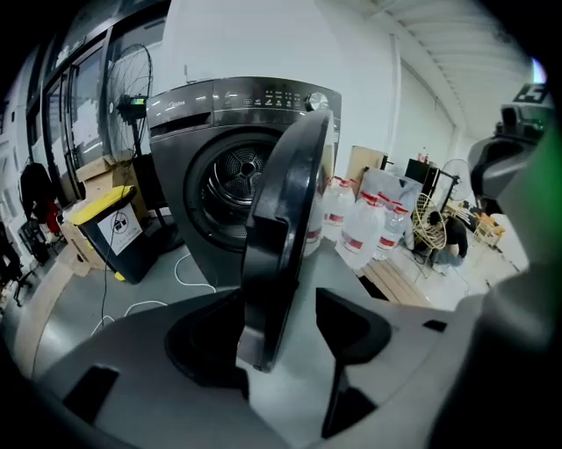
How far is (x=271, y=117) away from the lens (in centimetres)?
29.9

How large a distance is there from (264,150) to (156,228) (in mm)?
1371

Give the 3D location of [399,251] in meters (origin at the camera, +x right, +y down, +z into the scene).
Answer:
(1.451, 0.324, 1.267)

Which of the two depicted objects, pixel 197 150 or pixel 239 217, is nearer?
pixel 197 150

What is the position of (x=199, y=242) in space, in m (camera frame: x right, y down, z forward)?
(-0.319, 0.071, 0.478)

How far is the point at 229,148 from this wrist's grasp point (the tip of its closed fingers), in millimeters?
376

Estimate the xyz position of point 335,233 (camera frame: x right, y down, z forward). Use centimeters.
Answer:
(48.3, 8.1, 111.6)

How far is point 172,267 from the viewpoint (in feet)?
2.400

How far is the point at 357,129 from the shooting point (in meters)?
1.061

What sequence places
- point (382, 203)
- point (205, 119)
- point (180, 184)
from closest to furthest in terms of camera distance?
point (205, 119) → point (180, 184) → point (382, 203)

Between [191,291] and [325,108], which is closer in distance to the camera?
[325,108]

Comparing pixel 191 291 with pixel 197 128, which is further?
pixel 191 291

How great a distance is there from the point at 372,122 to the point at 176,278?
222.1cm

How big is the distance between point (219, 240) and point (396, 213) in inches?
49.21

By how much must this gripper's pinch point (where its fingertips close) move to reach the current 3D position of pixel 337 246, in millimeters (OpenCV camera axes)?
(419, 113, 822)

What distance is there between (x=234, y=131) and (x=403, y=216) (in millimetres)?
1262

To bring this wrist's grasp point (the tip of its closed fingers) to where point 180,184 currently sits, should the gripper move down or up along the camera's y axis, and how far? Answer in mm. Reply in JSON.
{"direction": "up", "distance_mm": 176}

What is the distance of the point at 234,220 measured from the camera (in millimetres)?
524

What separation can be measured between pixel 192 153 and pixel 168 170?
98 mm

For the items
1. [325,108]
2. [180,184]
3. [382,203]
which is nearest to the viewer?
[325,108]

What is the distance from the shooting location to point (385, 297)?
0.669 meters

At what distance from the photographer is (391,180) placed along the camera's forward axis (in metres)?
1.013

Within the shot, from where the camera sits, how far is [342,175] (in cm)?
132.6

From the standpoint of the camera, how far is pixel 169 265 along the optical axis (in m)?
0.740

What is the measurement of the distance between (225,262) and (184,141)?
48.8 cm

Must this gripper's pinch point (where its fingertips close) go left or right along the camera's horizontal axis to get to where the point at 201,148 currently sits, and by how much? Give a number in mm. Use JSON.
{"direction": "left", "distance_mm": 223}

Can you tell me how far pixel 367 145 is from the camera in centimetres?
118.2
